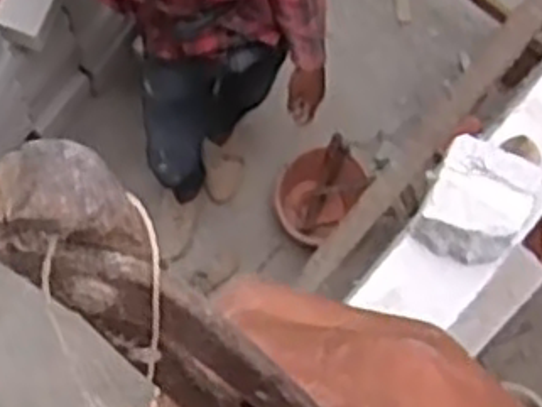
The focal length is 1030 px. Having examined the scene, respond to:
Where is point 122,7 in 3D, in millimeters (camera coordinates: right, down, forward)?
(-258, -339, 1795)

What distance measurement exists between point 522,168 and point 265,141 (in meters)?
1.871

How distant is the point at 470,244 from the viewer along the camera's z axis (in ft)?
2.675

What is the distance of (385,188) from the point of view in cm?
154.9

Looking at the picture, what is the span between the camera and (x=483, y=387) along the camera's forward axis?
0.254 metres

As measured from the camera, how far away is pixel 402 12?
2846 millimetres

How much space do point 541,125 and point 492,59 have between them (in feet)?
1.859

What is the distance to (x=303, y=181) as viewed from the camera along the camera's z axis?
2.620 m

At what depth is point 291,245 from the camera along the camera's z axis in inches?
103.18

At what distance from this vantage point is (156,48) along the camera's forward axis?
6.284ft

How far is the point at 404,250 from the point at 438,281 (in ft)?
0.119

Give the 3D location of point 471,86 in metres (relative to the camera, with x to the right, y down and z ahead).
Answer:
(0.275, -0.159, 1.445)

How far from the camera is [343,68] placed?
9.137ft

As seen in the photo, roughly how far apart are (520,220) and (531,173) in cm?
3.8

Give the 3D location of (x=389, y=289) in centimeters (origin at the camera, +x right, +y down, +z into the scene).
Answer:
(9.4, 6.9, 82.7)

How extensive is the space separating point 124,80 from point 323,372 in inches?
98.35

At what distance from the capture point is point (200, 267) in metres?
2.703
